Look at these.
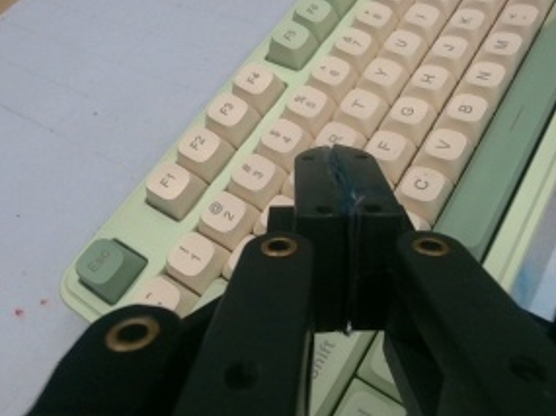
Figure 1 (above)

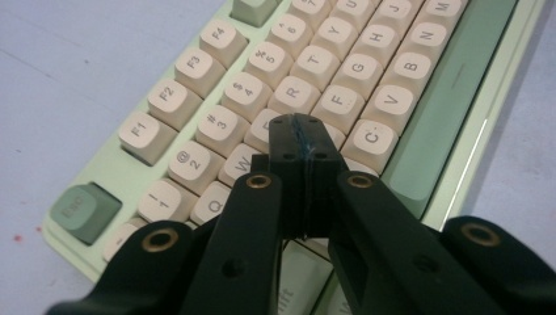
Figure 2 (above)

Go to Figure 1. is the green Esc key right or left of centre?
left
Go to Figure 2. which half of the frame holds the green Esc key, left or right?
left
